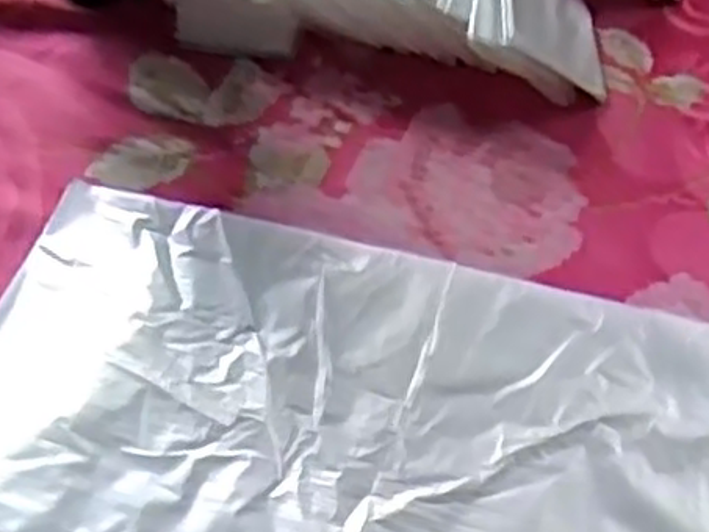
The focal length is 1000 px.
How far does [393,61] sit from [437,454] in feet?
0.721

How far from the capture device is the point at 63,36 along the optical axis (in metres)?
0.552

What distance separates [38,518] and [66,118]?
0.213 m

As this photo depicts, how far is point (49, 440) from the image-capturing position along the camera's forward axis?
15.41 inches

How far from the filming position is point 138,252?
0.448 m

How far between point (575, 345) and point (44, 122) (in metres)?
0.279

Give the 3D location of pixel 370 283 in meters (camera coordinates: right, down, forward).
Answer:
(0.007, 0.008, 0.425)

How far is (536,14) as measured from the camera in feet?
1.563

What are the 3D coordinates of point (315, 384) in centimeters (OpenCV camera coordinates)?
(-1.5, 4.7, 39.8)

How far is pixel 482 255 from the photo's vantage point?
0.434 meters

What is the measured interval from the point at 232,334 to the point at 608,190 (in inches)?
6.98

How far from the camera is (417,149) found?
474mm

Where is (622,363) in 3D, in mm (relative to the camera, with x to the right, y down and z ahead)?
(105, 38, 385)

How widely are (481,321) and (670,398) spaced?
0.082 meters

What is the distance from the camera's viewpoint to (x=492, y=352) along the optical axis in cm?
39.8

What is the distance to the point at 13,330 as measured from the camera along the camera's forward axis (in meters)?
0.429

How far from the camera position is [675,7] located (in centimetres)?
51.7

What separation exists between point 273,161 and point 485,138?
0.099 meters
